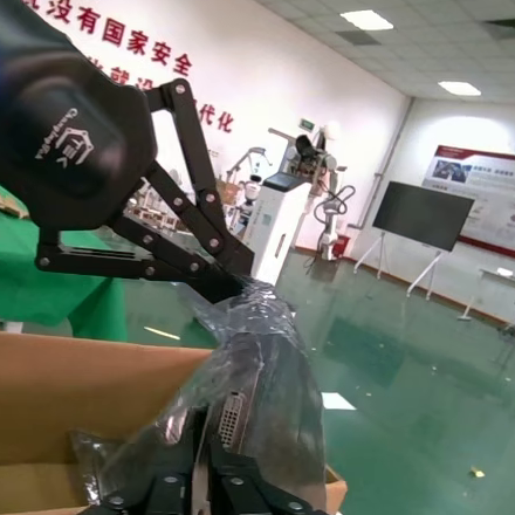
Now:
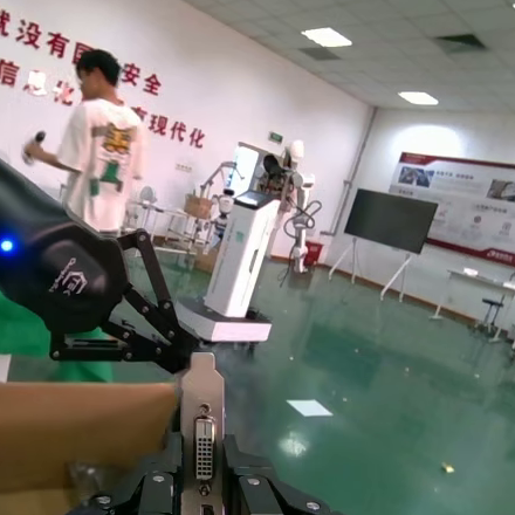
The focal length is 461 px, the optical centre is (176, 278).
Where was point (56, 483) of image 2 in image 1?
[56, 458]
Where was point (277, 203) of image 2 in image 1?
[308, 186]
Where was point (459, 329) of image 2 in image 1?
[488, 331]
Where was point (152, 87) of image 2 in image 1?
[183, 67]
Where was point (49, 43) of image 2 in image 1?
[80, 18]
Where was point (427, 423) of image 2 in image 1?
[454, 425]
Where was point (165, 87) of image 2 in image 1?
[196, 67]
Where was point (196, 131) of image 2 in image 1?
[225, 115]
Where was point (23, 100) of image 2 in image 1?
hidden
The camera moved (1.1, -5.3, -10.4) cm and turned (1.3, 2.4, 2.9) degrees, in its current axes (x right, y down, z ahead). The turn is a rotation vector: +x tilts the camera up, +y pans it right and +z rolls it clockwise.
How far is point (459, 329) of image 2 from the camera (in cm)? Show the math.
In image 1: (488, 331)
Lens distortion: small
With the camera's turn undone = (488, 331) rotated by (-1.3, -2.4, -2.9) degrees = (464, 325)
Shift in x = 464 - 459 = 5 px, too small to triangulate
Depth by eye ≈ 585.0 cm
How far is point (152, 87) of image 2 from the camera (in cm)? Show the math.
In image 1: (183, 67)
Lens distortion: small
With the camera's turn undone = (183, 67) rotated by (-1.3, -2.4, -2.9) degrees = (153, 80)
Shift in y = 80 - 87 = -7 px, too small to triangulate
Depth by eye ≈ 613.9 cm
